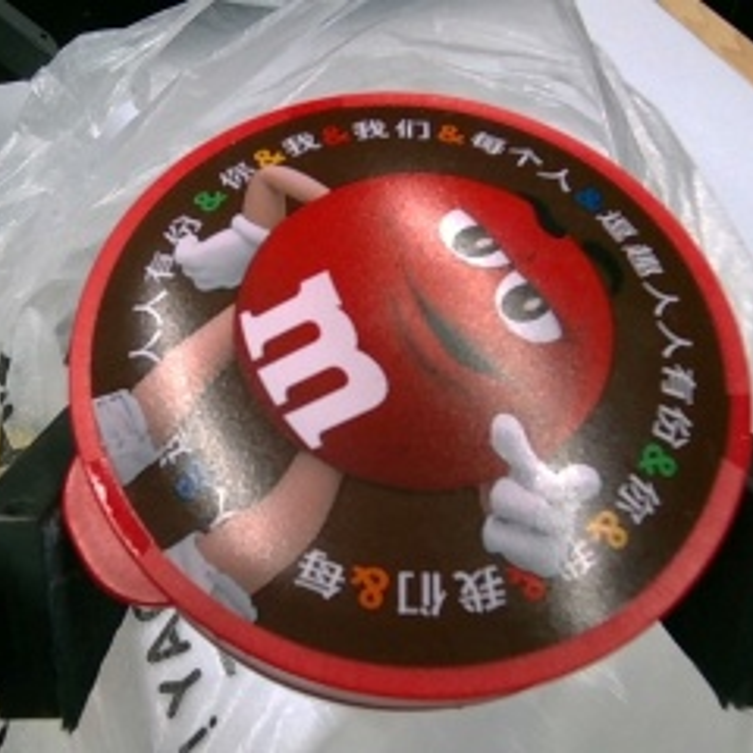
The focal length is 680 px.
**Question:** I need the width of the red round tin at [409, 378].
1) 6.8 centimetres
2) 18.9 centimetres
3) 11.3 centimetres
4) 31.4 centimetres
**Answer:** 1)

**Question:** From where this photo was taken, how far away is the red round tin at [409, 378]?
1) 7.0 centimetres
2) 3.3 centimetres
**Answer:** 1)

